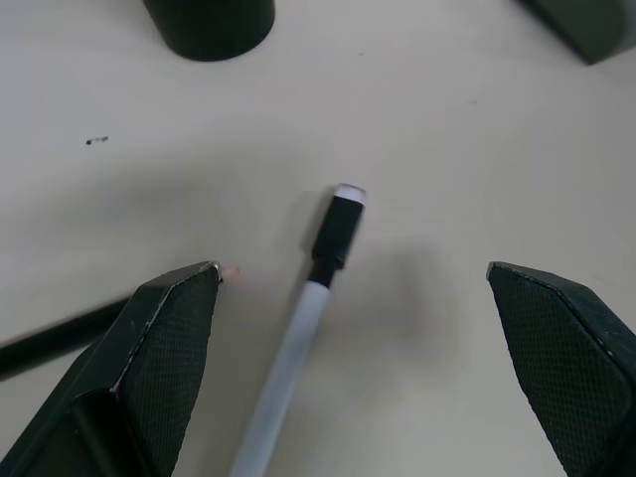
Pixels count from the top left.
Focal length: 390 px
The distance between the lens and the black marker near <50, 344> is 13.2 centimetres.
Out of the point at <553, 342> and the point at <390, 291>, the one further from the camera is the point at <390, 291>.
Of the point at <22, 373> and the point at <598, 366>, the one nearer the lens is the point at <598, 366>.
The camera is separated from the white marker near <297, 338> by 12.6 centimetres.
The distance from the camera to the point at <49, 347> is 13.1 centimetres.
